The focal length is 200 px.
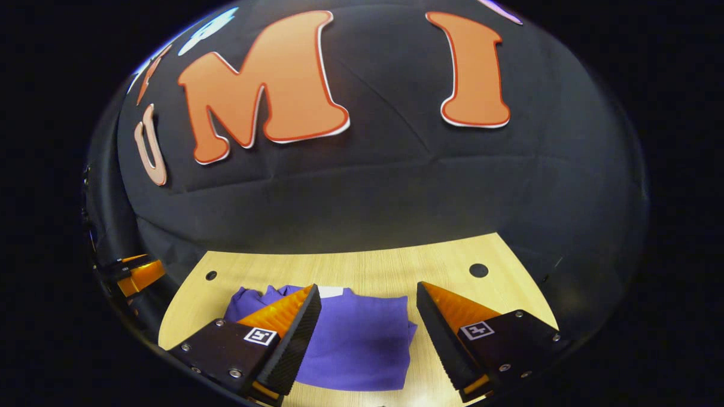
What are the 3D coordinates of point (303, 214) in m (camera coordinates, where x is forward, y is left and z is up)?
(0.427, 0.135, -0.028)

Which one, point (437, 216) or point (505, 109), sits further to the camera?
point (437, 216)

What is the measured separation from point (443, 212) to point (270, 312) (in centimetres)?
42.4

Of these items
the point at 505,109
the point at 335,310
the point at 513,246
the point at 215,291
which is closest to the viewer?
the point at 505,109

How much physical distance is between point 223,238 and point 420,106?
667 mm

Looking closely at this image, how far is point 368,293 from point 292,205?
28.6 cm

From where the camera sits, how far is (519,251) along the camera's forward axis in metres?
0.51

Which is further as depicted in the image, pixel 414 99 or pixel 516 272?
pixel 516 272

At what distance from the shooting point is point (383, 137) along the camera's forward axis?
0.994 ft

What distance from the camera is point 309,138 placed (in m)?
0.30

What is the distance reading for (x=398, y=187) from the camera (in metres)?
0.38

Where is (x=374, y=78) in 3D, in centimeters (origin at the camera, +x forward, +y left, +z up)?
(23.2, -1.9, 21.3)

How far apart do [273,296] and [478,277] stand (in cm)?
51.5

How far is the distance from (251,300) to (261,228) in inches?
8.87

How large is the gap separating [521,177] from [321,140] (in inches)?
18.23

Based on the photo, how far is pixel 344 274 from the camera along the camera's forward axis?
1.551 ft

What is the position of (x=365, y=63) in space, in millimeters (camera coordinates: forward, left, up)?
(213, -6, 237)

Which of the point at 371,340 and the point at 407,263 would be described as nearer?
the point at 371,340

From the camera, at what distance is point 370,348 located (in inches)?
10.05

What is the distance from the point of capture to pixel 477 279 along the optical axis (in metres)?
0.38

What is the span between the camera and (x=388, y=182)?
0.37m

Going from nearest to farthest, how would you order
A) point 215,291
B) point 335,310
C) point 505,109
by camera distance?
1. point 505,109
2. point 335,310
3. point 215,291

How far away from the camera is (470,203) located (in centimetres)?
41.2
